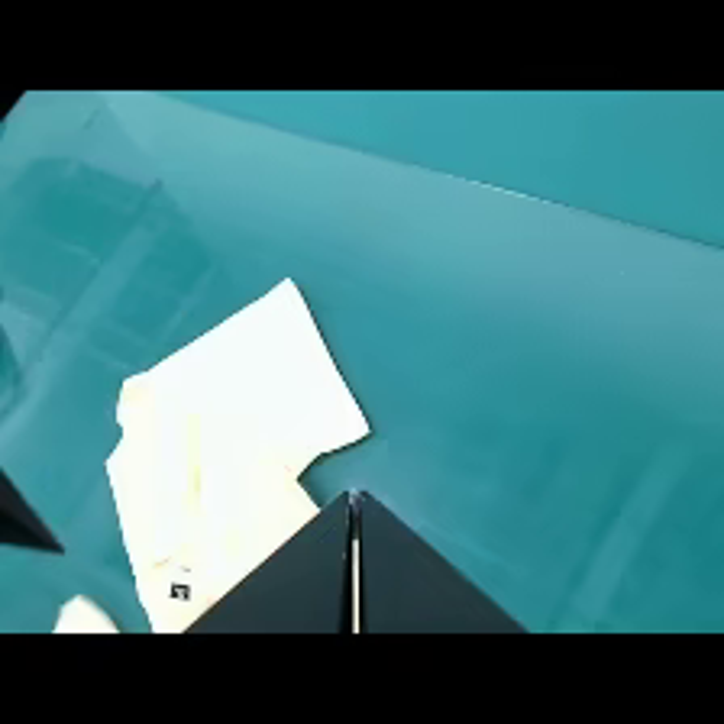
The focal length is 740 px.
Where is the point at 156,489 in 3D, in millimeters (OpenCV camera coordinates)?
(-142, 79, 669)

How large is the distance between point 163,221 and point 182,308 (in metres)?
0.124

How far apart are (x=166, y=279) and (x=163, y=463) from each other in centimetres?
21.6

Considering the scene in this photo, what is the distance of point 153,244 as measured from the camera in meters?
0.813

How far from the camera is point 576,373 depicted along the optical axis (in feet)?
2.024

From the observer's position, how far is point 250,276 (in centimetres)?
75.7

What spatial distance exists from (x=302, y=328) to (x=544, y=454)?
25.0 centimetres

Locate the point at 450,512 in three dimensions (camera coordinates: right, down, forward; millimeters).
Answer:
(110, 89, 599)

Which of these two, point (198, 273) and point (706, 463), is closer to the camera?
point (706, 463)

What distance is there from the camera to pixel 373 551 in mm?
132

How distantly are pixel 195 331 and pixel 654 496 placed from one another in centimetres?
44.4

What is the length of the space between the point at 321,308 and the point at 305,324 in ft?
0.085

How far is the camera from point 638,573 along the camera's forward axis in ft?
1.781

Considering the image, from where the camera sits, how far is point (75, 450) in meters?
0.728

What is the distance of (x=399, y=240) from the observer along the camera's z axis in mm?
724

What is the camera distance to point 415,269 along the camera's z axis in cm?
70.5

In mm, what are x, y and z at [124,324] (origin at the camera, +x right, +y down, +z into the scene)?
(-199, -81, 777)

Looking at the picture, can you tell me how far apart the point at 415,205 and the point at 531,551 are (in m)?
0.359

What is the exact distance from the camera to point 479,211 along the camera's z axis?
28.00 inches

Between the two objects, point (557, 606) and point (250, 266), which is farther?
point (250, 266)
